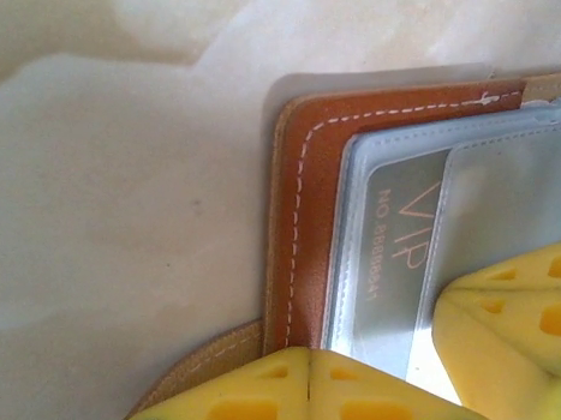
### For this image, determine the depth of the bench at (x=73, y=209).
Around 6.1 cm.

### In terms of distance to the camera, which is greater: the open wallet at (x=294, y=209) or pixel (x=418, y=255)?
Looks like pixel (x=418, y=255).

### Let me know the depth of pixel (x=501, y=37).
8.9 cm or so.

### Distance of pixel (x=150, y=379) from the lens?
Roughly 8.1 cm from the viewpoint.

### Estimate depth: pixel (x=145, y=292).
Pixel (x=145, y=292) sits about 7.2 cm away.

### Has pixel (x=385, y=142) got more than 6 cm of space between it and the camera?
Yes

